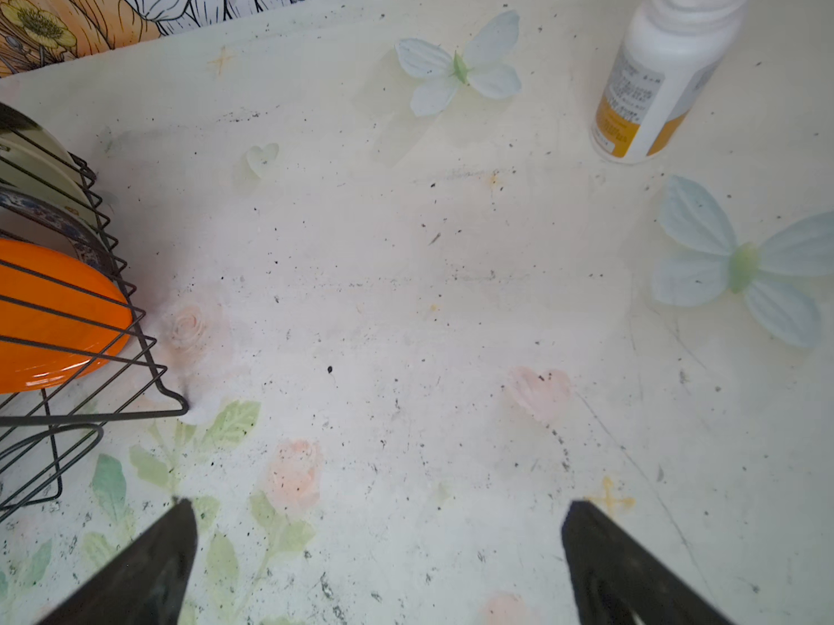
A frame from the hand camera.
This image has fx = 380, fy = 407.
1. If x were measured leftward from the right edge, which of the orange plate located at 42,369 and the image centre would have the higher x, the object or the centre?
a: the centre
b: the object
b
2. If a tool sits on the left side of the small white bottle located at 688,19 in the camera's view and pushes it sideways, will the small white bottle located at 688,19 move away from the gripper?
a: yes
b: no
a
